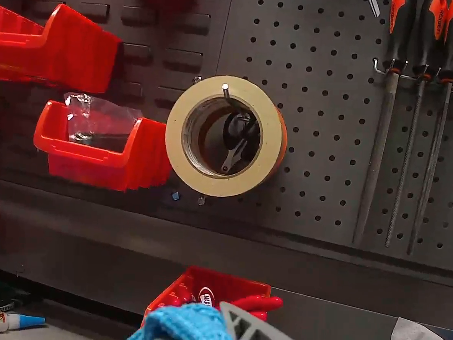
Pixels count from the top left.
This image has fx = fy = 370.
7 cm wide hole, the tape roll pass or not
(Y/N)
N
